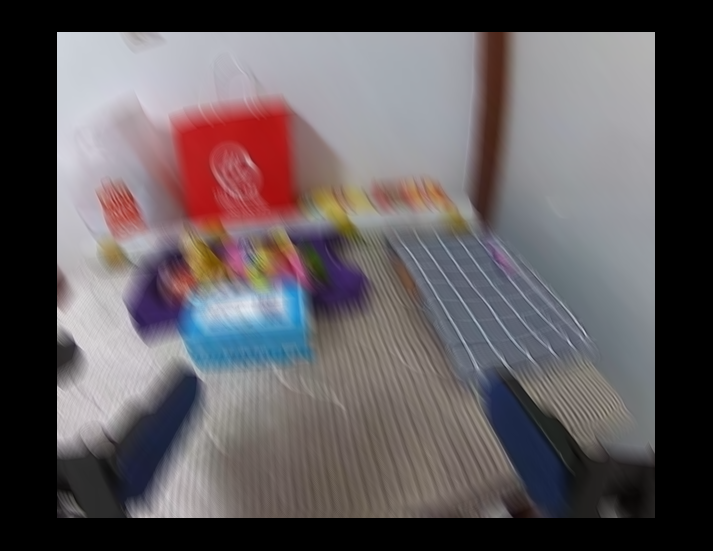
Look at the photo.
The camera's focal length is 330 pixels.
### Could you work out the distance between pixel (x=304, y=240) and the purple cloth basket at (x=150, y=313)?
That's roughly 0.315 m.

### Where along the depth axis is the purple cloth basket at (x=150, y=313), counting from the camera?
Close to 0.419 m.

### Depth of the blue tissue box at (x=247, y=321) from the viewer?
Somewhere near 0.371 m.

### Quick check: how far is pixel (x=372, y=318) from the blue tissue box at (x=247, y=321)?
0.179 m or so.

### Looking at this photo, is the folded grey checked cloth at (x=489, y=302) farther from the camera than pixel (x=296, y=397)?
Yes

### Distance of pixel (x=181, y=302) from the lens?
Approximately 0.433 m.

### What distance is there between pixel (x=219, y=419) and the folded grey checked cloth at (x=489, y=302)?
Roughly 0.388 m in a straight line.

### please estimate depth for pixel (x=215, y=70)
Around 0.561 m.

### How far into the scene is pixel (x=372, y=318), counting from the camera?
Estimated at 0.470 m.

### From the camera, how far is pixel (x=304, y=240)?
About 0.624 m from the camera.

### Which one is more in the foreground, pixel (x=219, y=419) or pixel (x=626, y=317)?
Pixel (x=219, y=419), it seems.

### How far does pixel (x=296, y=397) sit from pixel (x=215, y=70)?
Around 0.653 m, point to point.

